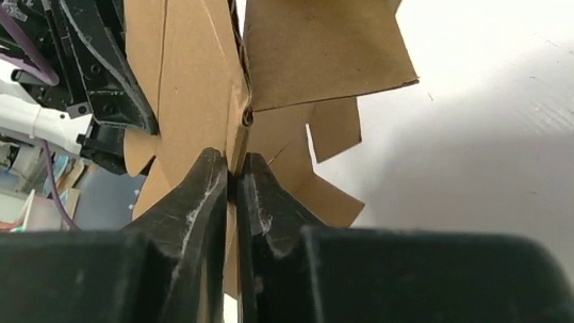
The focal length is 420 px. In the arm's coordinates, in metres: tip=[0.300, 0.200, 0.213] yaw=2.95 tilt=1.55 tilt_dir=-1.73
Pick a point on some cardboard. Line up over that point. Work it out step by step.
Cardboard: pixel (321, 46)
Where the gripper would land: (496, 270)
Offset right in the image ~ 0.043 m (measured in the arm's xy plane; from this camera angle, the point appears left of the landing spot)
Offset up in the image ~ 0.023 m
Image right, in the arm's axes = (cos(yaw), sin(yaw)) = (cos(2.95), sin(2.95)) = (-0.982, 0.190)
Image up, in the arm's axes = (-sin(yaw), cos(yaw)) = (-0.190, -0.982)
Move = offset right * image right + offset up * image up = 0.043 * (-0.982, 0.190) + 0.023 * (-0.190, -0.982) = (-0.047, -0.014) m
Target = tip + move = (0.300, 0.200) + (-0.047, -0.014) = (0.253, 0.186) m
Distance to move = sqrt((-0.047)**2 + (-0.014)**2) = 0.049 m
Lined up to begin with (within 0.02 m)? 0.049 >= 0.02, so no
